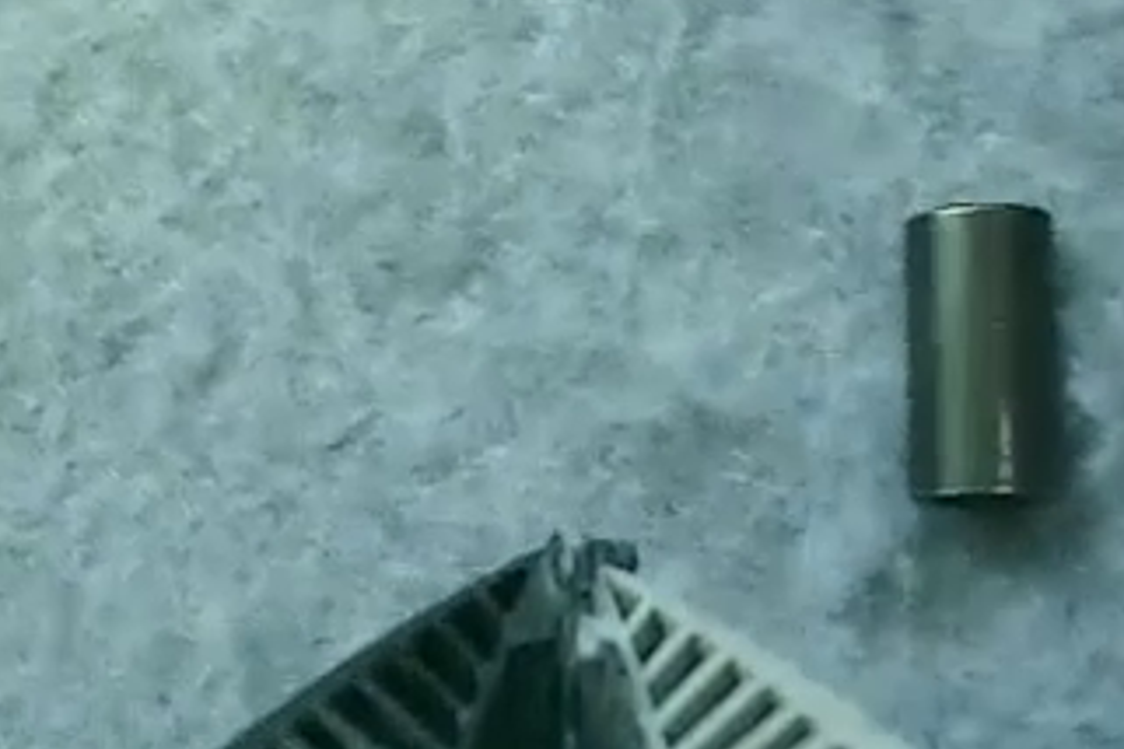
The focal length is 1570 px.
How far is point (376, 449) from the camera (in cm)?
22.6
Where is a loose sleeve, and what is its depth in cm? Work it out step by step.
Location: (982, 351)
Edges: (981, 204), (987, 494)
Size in the image = sqrt((987 - 981)**2 + (494 - 204)**2) = 290 px
Real size ~ 3.4 cm
Depth = focal length * real size / size in the image = 1570 * 3.4 / 290 = 18.4 cm
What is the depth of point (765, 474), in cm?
20.7
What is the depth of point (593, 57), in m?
0.221
